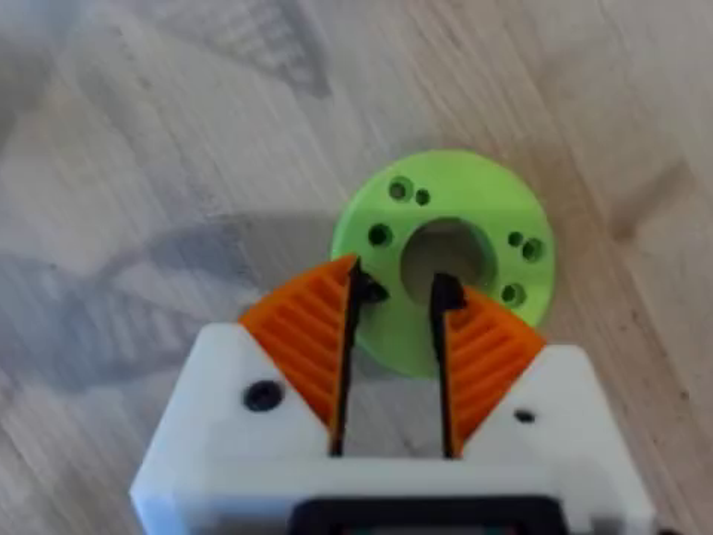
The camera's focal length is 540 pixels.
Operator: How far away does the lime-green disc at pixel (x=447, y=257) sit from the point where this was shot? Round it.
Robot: 21 cm
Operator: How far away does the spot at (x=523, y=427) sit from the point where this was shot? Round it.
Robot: 14 cm
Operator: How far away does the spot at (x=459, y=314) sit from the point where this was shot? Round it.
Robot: 17 cm
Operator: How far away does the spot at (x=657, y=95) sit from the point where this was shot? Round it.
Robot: 23 cm
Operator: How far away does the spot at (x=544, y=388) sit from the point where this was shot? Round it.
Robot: 15 cm
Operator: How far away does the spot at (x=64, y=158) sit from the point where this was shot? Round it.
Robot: 21 cm
